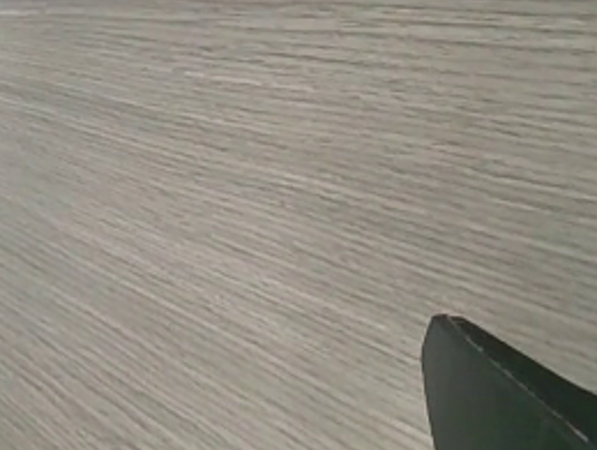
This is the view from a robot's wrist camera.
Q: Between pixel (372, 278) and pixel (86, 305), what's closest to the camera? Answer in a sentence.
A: Pixel (372, 278) is closest.
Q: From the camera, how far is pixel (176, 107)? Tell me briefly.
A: Estimated at 29.3 centimeters.
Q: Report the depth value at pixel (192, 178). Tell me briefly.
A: 28.3 centimeters.
